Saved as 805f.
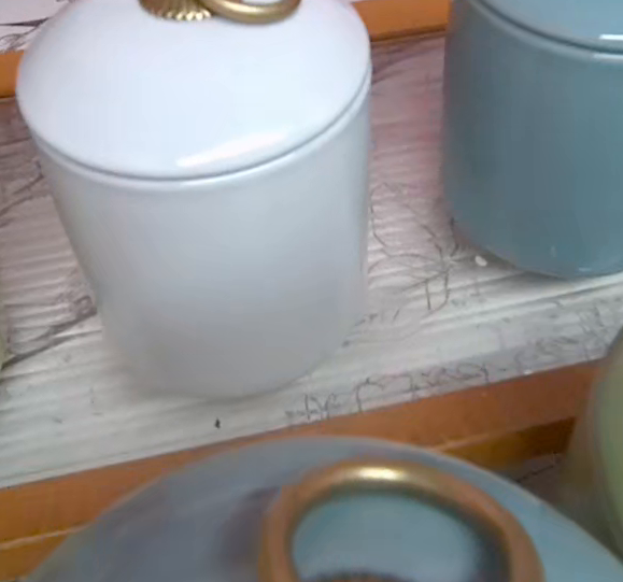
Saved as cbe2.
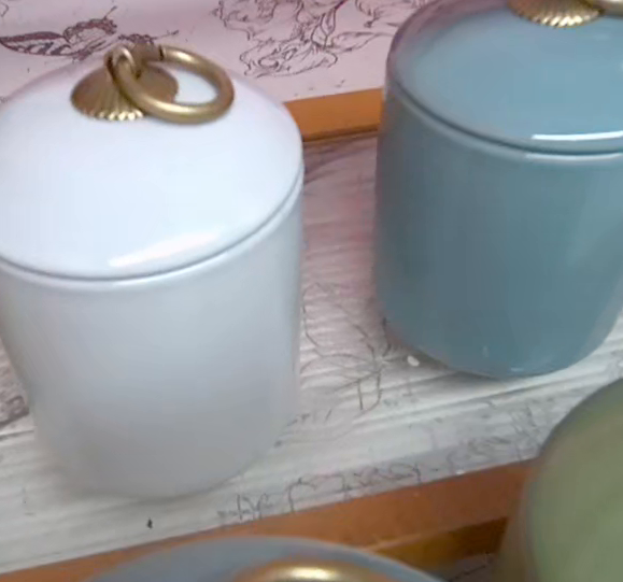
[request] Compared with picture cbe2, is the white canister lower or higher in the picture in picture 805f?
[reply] Higher.
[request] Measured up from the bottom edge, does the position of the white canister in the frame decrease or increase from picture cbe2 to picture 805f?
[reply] Increase.
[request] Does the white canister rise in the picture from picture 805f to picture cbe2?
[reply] No.
